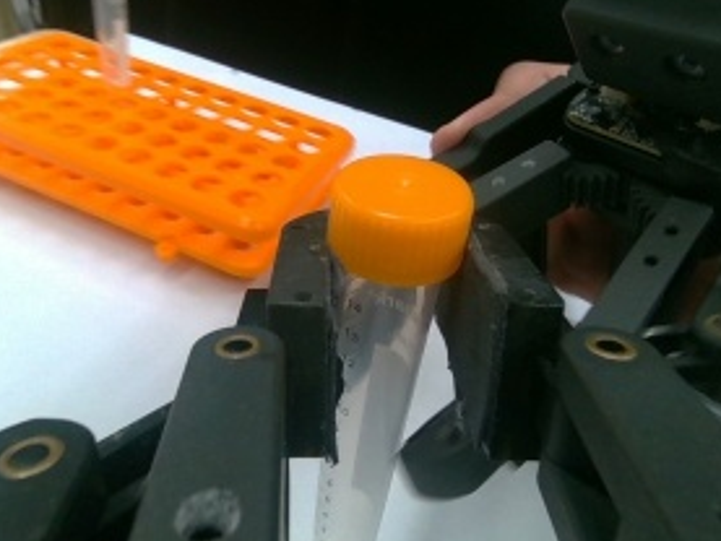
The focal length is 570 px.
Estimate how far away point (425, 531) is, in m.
0.216
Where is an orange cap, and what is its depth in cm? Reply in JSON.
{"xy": [399, 219], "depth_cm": 8.8}
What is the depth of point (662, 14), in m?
0.114
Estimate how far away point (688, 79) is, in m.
0.118
